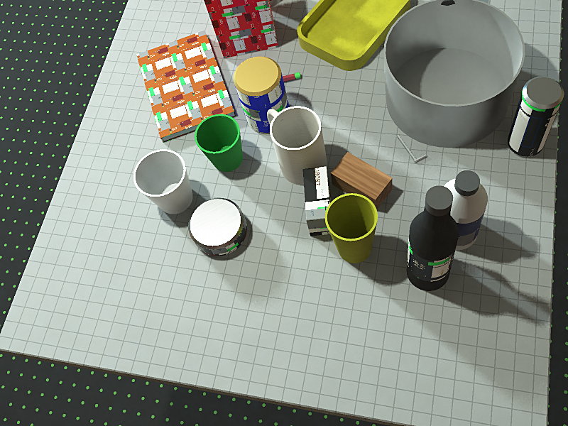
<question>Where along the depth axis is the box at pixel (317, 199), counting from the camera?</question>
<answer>94.7 cm</answer>
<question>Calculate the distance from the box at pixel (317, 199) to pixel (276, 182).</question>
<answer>10.9 cm</answer>
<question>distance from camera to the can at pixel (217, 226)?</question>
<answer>97.4 cm</answer>
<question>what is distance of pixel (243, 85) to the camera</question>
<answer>98.7 cm</answer>
